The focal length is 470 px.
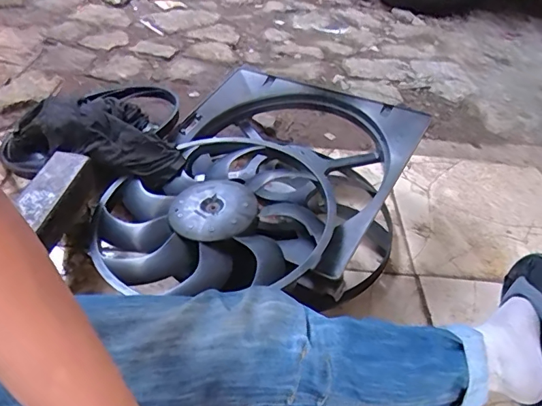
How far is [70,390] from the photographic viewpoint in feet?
0.95

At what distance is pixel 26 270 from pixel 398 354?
0.45m

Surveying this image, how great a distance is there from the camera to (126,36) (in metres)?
1.47

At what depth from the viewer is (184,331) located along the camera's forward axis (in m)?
0.45

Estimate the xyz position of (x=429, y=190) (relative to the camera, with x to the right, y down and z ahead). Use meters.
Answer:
(0.355, -0.028, 1.051)

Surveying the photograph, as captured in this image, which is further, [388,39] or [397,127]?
[388,39]

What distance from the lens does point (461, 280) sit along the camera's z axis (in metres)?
0.85

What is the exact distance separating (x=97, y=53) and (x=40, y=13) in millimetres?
340

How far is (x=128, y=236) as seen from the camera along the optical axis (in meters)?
0.77

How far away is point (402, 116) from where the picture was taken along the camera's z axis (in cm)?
89.9

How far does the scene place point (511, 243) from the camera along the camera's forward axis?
0.95 metres

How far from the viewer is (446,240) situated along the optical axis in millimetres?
936

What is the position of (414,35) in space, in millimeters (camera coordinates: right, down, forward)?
(528, -619, 1736)

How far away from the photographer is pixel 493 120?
51.06 inches

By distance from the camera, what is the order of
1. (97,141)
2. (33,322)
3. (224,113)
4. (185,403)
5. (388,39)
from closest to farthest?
(33,322) → (185,403) → (97,141) → (224,113) → (388,39)

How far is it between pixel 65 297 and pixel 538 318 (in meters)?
0.64

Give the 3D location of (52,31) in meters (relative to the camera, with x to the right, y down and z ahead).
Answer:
(-0.656, -0.513, 1.412)

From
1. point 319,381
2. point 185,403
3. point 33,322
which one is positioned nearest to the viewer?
point 33,322

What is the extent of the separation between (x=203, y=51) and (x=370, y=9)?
32.21 inches

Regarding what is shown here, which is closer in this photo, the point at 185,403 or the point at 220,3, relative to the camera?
the point at 185,403

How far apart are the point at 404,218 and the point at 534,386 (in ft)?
1.33

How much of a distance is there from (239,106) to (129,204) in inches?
12.44

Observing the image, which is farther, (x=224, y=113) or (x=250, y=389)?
(x=224, y=113)
